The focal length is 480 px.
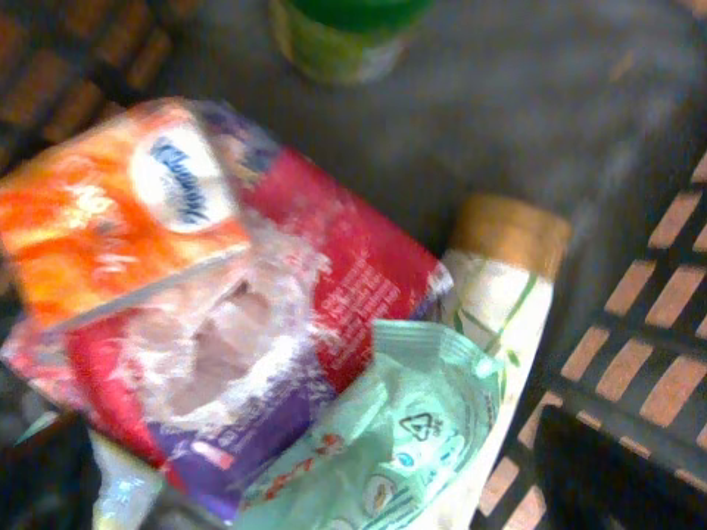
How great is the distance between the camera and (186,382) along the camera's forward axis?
0.168 m

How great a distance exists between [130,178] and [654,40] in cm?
24.8

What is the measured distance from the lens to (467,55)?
234mm

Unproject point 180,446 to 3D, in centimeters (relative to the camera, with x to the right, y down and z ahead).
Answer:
(-6.4, 6.7, 17.1)

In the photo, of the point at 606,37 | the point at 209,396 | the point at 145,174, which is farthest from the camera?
the point at 606,37

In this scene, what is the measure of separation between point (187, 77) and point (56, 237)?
0.352 ft

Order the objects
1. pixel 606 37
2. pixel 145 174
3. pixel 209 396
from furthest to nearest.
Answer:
pixel 606 37 → pixel 209 396 → pixel 145 174

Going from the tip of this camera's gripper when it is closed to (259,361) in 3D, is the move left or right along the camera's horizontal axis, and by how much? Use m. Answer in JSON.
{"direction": "left", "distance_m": 0.025}

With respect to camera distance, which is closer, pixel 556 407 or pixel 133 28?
pixel 133 28

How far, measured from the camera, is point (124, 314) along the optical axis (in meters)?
0.168

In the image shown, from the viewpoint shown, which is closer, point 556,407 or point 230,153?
point 230,153

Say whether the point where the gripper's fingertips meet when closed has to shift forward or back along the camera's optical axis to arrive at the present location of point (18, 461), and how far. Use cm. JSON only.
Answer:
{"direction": "back", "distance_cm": 2.7}

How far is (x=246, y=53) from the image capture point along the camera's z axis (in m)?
0.221

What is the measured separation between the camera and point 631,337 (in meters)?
0.207

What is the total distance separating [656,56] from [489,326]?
0.162 metres

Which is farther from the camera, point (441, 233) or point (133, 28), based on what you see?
point (441, 233)

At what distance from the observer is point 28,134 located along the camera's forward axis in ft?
0.513

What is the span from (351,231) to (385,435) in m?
0.072

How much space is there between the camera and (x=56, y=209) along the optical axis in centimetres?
14.5

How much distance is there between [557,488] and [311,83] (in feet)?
0.643

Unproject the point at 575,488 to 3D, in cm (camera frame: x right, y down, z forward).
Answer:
(3.7, 3.7, 8.2)

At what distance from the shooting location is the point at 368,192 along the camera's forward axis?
0.233 meters

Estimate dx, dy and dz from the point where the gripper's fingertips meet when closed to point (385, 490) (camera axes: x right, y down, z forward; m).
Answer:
(0.018, 0.037, 0.055)

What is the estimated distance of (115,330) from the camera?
16.8 centimetres

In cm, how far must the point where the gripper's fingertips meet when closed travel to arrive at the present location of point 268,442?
8.8

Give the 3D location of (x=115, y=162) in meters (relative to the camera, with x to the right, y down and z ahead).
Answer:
(-0.076, -0.033, 0.146)

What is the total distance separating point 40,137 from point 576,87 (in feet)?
0.778
